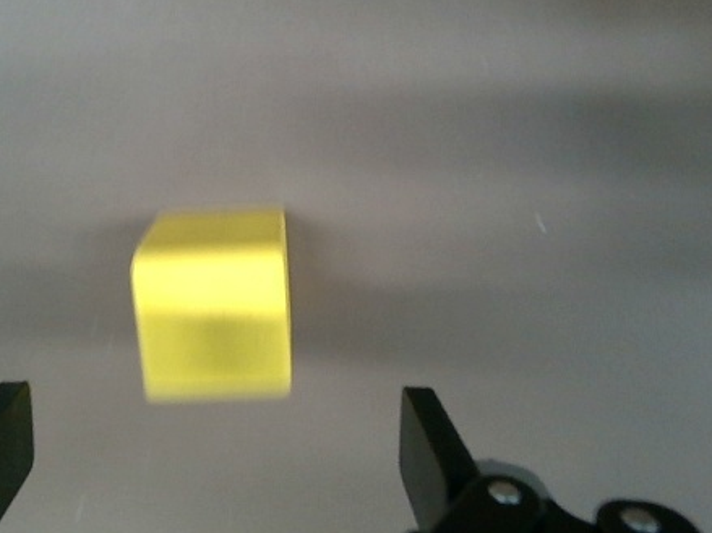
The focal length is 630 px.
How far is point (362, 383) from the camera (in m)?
0.259
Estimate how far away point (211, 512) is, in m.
0.275
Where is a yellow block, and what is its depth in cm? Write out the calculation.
Location: (211, 303)
Opposite edges: (133, 309), (288, 302)
Size in the image = √((288 - 133)² + (309 - 302)²) = 155 px
Actual size ≈ 5.0 cm
Depth = focal length × actual size / size in the image = 630 × 5.0 / 155 = 20.3 cm
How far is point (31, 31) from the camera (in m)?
0.228
